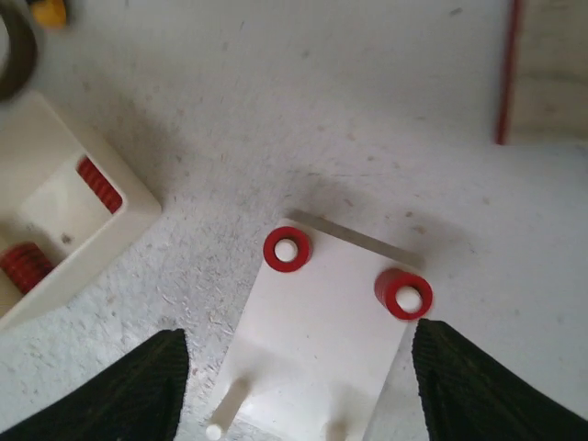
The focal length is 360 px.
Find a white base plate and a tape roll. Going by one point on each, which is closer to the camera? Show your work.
White base plate: at (315, 344), depth ≈ 27.3 cm
Tape roll: at (21, 62), depth ≈ 31.0 cm
Comparison: 27.3 < 31.0
Closer to the camera: white base plate
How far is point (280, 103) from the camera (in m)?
0.298
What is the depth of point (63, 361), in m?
0.308
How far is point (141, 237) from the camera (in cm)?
30.6
